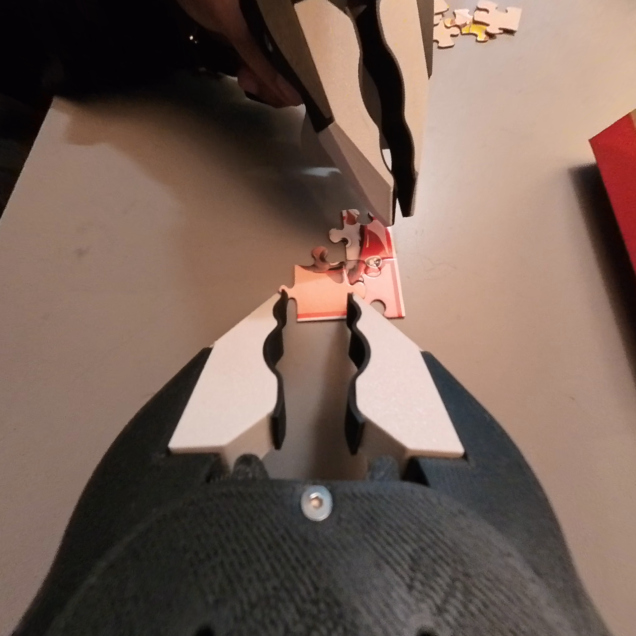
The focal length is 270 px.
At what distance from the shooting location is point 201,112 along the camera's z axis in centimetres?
21.1

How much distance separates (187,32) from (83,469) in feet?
0.95

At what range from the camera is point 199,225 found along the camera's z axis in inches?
7.16

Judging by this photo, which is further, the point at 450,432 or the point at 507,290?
the point at 507,290

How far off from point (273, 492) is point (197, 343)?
0.412ft

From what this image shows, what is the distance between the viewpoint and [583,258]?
17.6cm

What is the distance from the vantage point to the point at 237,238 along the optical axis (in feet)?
0.59

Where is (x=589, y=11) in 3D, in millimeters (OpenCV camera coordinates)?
(254, -286, 249)

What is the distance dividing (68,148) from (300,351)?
0.23 m

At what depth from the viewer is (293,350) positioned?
158 millimetres

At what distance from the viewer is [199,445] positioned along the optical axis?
0.207ft

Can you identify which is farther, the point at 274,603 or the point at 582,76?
the point at 582,76

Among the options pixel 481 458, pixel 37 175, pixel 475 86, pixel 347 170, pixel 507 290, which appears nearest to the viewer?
pixel 481 458

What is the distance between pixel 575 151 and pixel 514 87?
7.5 cm

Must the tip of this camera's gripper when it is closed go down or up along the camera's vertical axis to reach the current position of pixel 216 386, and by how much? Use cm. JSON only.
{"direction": "down", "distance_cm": 3.5}

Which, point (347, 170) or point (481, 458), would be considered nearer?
point (481, 458)

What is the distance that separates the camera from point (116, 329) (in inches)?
6.31

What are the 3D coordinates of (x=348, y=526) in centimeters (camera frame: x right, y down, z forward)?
(0.5, 3.7, 4.7)

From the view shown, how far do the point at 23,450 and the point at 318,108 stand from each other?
226 millimetres

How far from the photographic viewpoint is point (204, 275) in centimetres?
17.1

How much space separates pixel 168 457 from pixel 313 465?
0.10 meters

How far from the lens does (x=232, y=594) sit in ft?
0.13

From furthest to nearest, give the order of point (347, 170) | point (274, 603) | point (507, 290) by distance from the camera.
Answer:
1. point (507, 290)
2. point (347, 170)
3. point (274, 603)

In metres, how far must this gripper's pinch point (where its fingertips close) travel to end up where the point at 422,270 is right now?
0.07

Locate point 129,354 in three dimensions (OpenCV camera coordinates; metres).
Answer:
(-0.110, 0.022, 0.156)

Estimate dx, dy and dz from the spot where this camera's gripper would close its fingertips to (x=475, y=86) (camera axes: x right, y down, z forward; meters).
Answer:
(0.131, -0.178, 0.069)

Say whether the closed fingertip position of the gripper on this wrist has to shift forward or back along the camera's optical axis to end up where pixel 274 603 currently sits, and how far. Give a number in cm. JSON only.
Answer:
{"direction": "back", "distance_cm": 11.4}
